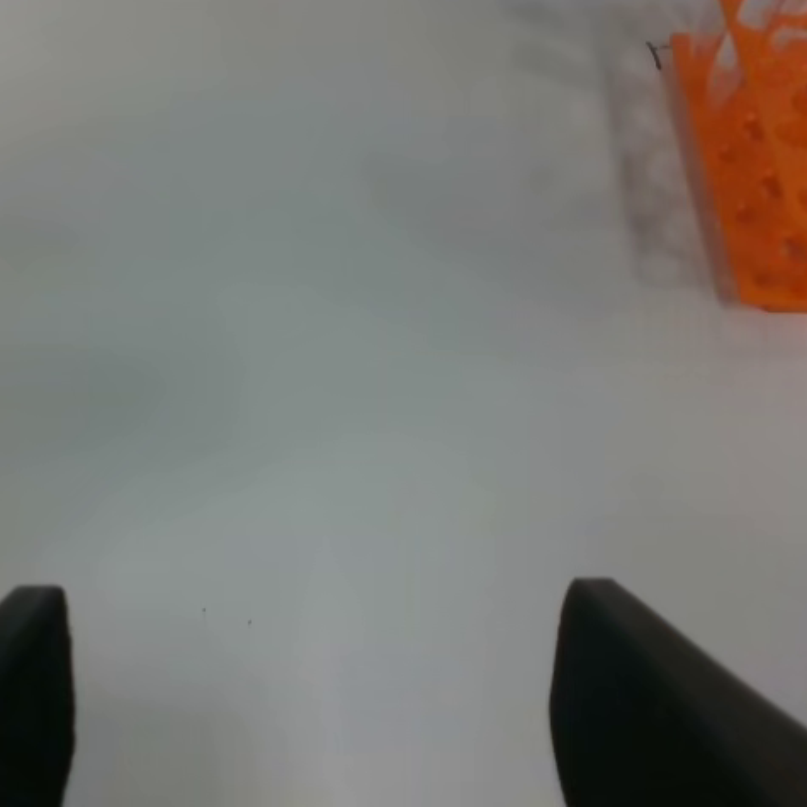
For the rack near (763, 162), what's the left/right correction for the gripper? Answer in millimetres. Format: JSON Use signs: + is right.
Answer: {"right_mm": 205}
Project the fingertip-to-rack near (763, 162) vector onto the approach axis: how long is it? Answer in millimetres. Format: JSON
Answer: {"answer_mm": 355}
